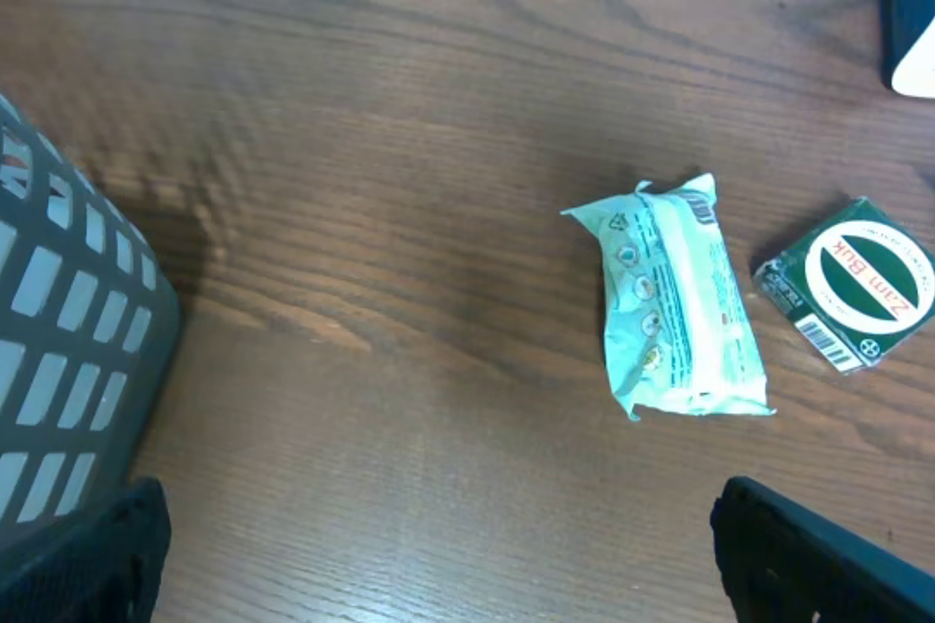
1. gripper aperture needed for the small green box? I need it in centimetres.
6.5 cm
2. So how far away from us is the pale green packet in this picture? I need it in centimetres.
24.7 cm
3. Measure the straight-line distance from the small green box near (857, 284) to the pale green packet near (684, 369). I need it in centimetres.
9.6 cm
